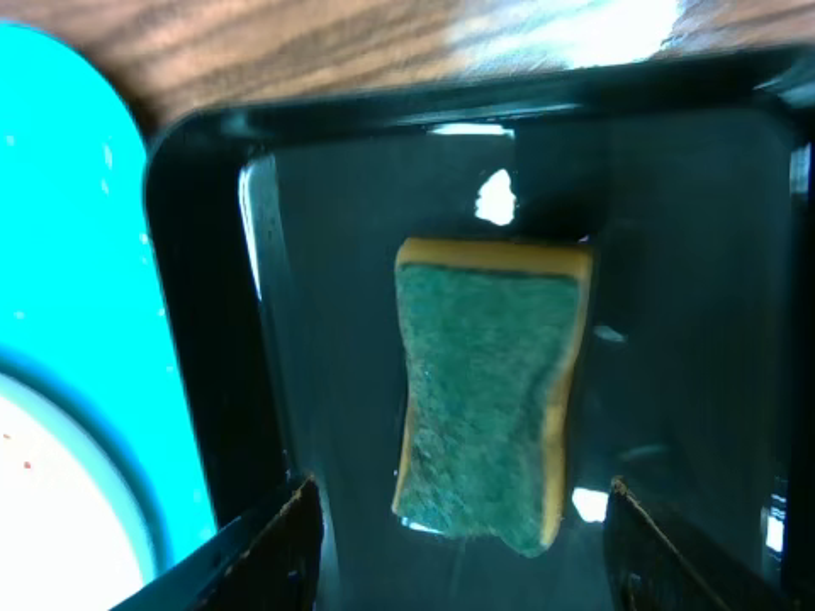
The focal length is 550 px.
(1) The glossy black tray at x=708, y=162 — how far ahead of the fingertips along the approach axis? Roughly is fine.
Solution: 0.09 meters ahead.
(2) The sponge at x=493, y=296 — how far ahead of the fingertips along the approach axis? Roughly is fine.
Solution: 0.07 meters ahead.
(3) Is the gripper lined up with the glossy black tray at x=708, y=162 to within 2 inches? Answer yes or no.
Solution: no
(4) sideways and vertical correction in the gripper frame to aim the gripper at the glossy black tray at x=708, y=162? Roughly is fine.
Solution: It's 0.07 meters right and 0.04 meters up.
